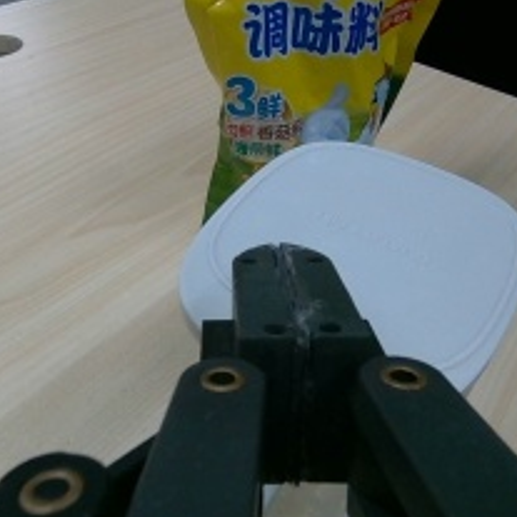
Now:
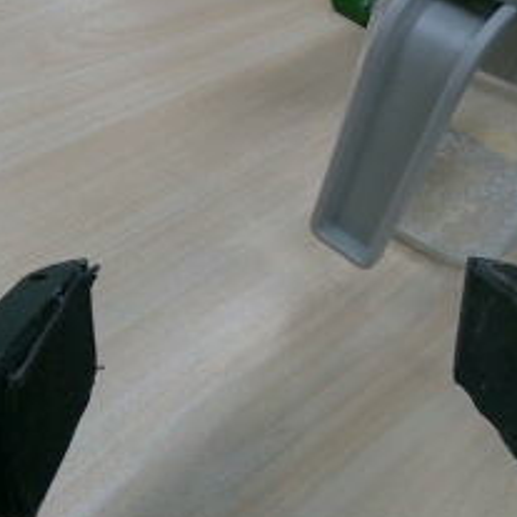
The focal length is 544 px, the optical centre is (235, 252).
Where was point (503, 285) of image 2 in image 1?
on the gripper
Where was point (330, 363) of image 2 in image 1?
out of view
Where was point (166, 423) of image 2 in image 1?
out of view
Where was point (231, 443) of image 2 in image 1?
out of view
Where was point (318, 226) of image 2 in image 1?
out of view
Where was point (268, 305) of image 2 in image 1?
out of view
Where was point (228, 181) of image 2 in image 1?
hidden
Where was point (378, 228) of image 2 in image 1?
out of view
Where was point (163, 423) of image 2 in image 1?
out of view
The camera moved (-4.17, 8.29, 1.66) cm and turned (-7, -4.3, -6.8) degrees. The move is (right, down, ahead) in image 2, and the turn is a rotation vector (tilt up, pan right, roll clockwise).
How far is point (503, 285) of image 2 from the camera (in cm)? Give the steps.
Same point in image 1: it moves with the camera, so can't triangulate
Depth by eye ≈ 8.7 cm
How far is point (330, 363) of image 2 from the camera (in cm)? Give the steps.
Same point in image 1: out of view, so can't triangulate
Depth by eye ≈ 15.7 cm
